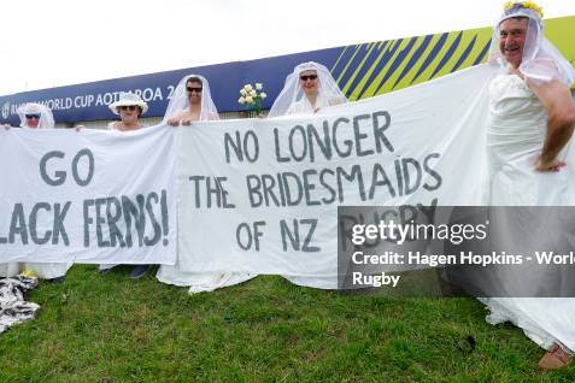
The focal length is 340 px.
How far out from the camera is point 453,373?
1.99m

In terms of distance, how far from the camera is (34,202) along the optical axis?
3334mm

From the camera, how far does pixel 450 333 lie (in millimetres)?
2301

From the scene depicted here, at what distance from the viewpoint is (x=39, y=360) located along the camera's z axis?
2204 millimetres

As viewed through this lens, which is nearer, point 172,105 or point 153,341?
point 153,341

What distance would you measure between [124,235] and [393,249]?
2498mm

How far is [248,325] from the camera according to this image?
2.53 meters

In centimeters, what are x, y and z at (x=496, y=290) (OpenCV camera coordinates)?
(140, 66, 243)

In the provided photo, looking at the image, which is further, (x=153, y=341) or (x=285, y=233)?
(x=285, y=233)

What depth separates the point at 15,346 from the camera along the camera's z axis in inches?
93.5

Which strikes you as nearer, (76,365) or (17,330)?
(76,365)

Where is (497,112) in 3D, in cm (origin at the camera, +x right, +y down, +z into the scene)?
(133, -51, 223)

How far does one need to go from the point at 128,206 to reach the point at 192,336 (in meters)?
1.53

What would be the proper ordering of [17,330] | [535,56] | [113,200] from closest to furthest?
[535,56] < [17,330] < [113,200]

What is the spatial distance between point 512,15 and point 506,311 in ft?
6.15

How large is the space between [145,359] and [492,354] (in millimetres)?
2069

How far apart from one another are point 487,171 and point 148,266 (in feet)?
10.6

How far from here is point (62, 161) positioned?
336 centimetres

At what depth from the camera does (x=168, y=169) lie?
329 centimetres

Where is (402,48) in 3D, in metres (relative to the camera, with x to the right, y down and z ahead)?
(2.29, -2.89, 6.85)

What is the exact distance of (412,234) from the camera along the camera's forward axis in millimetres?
2897

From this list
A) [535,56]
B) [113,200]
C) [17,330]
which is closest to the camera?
[535,56]

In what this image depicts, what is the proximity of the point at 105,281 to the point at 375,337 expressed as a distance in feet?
8.39
